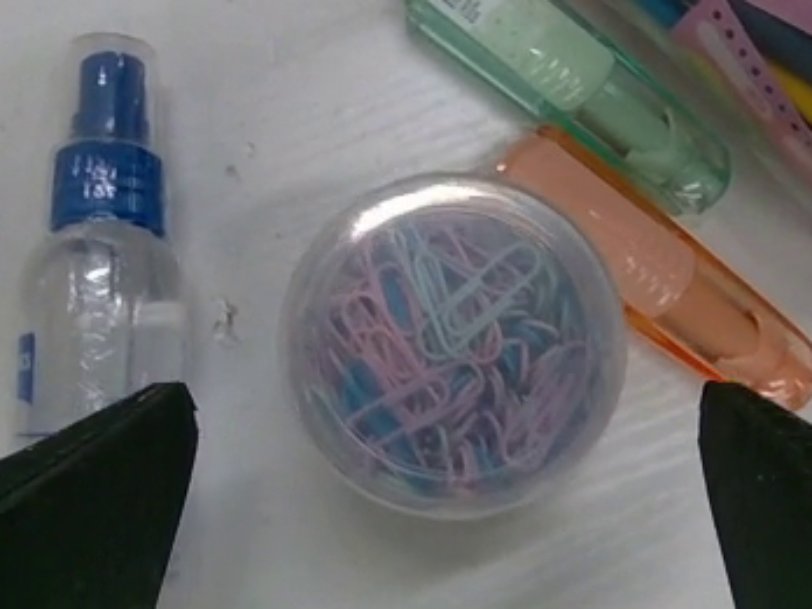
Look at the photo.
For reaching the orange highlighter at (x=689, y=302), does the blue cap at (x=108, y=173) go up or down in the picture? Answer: down
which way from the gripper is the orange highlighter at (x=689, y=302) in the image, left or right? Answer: right
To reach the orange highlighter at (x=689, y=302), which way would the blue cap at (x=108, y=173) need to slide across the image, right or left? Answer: right
